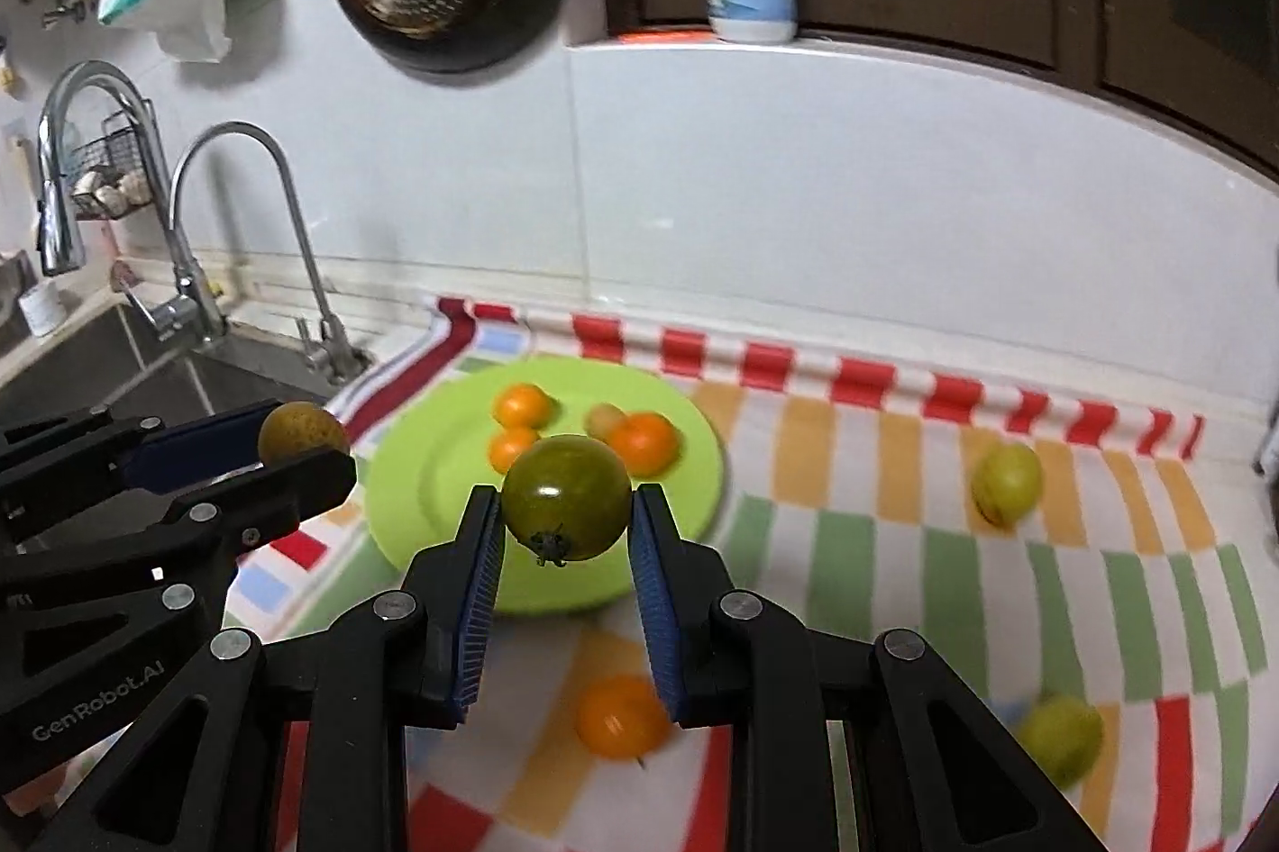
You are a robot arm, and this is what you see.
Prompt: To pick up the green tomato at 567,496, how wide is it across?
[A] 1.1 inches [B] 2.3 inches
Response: A

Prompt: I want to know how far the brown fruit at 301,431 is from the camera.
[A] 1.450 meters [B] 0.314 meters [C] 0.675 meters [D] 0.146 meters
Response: D

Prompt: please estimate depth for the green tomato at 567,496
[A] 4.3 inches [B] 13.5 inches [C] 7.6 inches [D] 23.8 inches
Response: A

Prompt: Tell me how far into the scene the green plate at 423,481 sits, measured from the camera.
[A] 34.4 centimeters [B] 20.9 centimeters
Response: A

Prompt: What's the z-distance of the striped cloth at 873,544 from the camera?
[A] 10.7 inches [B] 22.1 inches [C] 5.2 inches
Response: A

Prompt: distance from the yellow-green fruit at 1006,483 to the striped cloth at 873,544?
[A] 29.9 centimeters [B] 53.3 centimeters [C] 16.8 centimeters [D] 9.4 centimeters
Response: D

